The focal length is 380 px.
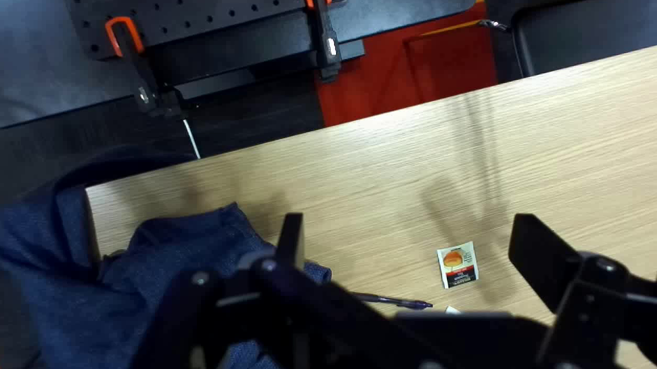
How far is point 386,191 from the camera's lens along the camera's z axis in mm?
559

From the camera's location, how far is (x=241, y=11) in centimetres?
42.2

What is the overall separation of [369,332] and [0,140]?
63.62 inches

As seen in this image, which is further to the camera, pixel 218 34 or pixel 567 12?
pixel 567 12

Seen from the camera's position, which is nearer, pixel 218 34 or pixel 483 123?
pixel 218 34

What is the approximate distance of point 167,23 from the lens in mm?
419

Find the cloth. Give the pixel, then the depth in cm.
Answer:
(96, 303), 47.3 cm

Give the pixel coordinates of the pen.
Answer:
(388, 299)

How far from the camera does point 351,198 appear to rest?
0.555 metres

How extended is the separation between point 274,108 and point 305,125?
4.85 inches

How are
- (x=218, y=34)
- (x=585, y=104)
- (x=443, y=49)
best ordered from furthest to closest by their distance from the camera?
(x=443, y=49), (x=585, y=104), (x=218, y=34)

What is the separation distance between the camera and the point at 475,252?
59.0 cm

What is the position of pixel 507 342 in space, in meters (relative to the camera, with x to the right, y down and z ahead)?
(0.040, 0.036, 0.086)

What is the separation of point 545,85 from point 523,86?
1.40 inches

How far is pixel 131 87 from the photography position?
1.405ft

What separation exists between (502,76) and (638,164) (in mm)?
941

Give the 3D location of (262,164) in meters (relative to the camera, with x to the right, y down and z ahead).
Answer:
(-0.092, -0.027, 0.533)

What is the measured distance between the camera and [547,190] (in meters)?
0.588

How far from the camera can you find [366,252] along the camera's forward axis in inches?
22.44
